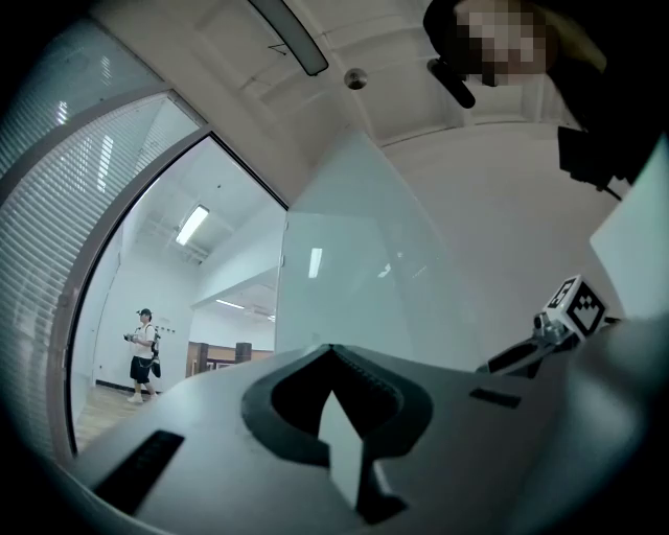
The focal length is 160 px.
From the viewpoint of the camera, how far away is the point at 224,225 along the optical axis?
2899 mm

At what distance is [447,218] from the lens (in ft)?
2.982

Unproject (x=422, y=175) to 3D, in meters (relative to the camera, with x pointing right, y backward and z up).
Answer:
(0.803, -1.188, 0.836)

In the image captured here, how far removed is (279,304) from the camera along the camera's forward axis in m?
0.896

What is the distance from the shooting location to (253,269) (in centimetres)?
219.9

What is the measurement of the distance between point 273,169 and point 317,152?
1274mm

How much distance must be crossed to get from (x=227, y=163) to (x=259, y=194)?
2.613ft

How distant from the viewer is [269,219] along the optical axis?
8.410ft

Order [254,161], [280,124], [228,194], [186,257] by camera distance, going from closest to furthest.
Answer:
[254,161] < [280,124] < [228,194] < [186,257]

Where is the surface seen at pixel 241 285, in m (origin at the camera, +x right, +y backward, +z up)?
(-1.469, -2.309, -0.294)

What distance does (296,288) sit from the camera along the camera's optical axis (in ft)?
2.803

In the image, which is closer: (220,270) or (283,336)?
(283,336)

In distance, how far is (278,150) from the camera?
56.73 inches

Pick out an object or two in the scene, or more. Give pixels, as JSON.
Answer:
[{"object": "glass door", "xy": [356, 272]}, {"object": "person", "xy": [141, 353]}, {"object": "blinds", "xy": [53, 209]}]

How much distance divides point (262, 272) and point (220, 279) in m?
1.372

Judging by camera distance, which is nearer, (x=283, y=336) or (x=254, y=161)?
(x=283, y=336)

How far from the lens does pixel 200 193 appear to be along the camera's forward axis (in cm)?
228.3

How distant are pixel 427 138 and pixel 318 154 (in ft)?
5.310
